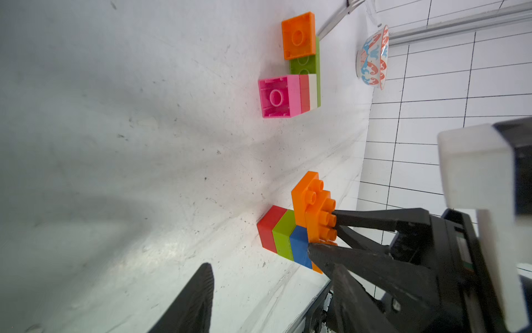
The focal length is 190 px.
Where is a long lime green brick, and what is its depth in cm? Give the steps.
Location: (305, 65)
Endpoints: (290, 72), (320, 71)
Size in pixels = sqrt((320 - 290)^2 + (72 - 71)^2) = 30 px
Physical size ≈ 3.2 cm
Distance = focal length * physical size / size in pixels = 190 * 3.2 / 30 = 20.3 cm
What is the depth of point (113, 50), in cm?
8.3
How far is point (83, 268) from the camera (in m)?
0.084
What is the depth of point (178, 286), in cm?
12.3
